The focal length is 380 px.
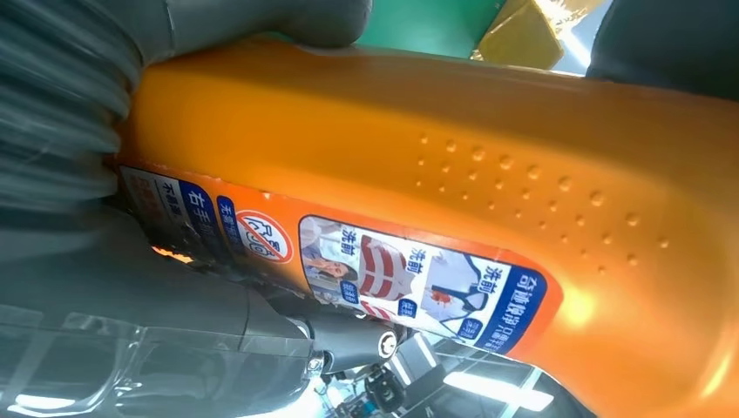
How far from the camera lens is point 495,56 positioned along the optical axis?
2.070ft

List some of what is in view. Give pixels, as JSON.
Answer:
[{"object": "printed label", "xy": [384, 274]}]
